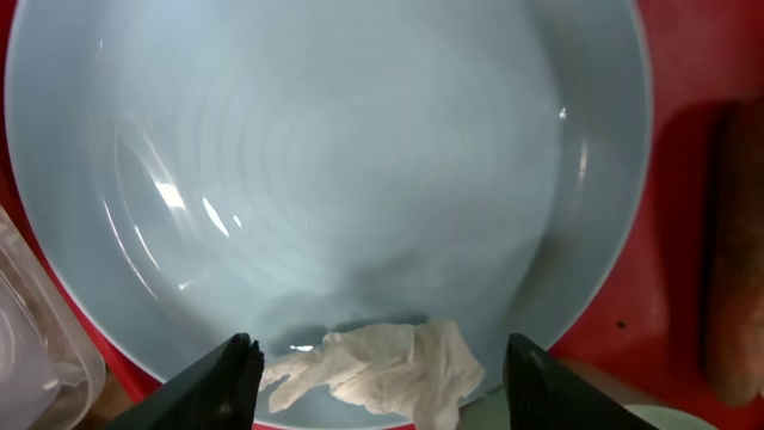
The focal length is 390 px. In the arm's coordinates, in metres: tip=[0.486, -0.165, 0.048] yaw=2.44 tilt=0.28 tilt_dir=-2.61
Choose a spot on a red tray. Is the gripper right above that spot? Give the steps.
Red tray: at (633, 336)
Spot straight below the gripper: (366, 280)
Gap right in the picture ≈ 0.117 m
Gap up in the picture ≈ -0.030 m
Picture right, in the arm's axes = (cos(yaw), sin(yaw)) = (cos(2.44), sin(2.44)) = (-0.764, 0.645)
Picture up, in the arm's axes = (-sin(yaw), cos(yaw)) = (-0.645, -0.764)
Move = gap right · picture right + gap up · picture up = 0.117 · (-0.764, 0.645) + (-0.030) · (-0.645, -0.764) = (-0.070, 0.098) m
Goal = tip + move = (0.486, -0.165) + (-0.070, 0.098) = (0.416, -0.067) m
Length of the move = √((-0.070)² + 0.098²) = 0.120 m
Lined up (within 0.02 m)? 0.120 ≥ 0.02, so no
